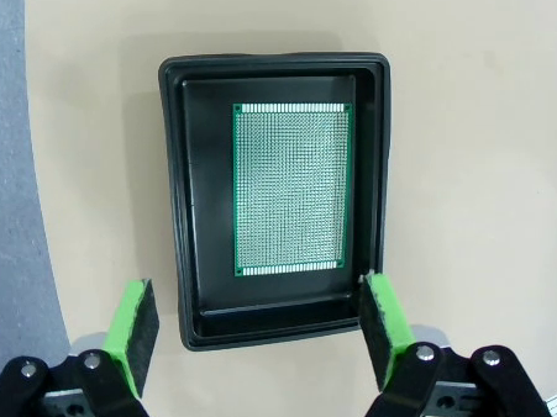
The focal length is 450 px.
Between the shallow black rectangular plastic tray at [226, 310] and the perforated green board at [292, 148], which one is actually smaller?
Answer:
the perforated green board
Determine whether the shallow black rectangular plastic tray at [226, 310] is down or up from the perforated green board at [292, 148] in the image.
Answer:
down
